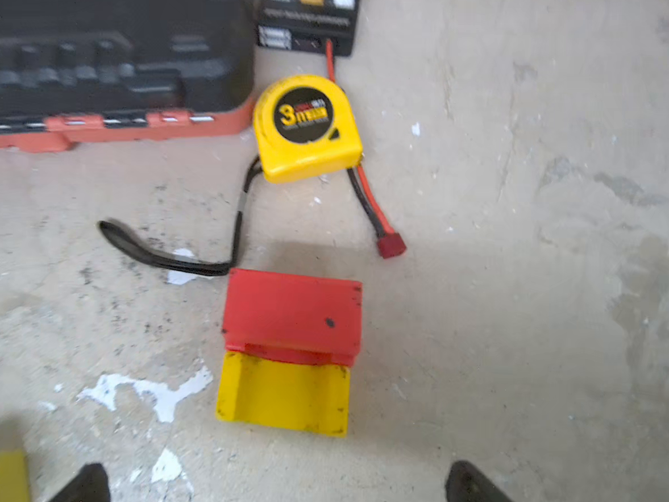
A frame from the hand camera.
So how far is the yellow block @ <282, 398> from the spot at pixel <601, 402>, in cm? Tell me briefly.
Straight line: 16.0 cm.
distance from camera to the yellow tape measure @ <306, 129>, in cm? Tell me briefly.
21.9 cm or so.
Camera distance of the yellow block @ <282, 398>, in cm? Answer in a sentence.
I'd estimate 18.0 cm.
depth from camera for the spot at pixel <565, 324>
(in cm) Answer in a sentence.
The spot at pixel <565, 324> sits about 22.5 cm away.
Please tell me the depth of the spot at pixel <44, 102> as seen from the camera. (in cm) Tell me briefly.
18.9 cm or so.
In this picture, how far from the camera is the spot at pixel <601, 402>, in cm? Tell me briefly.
Around 21.3 cm.
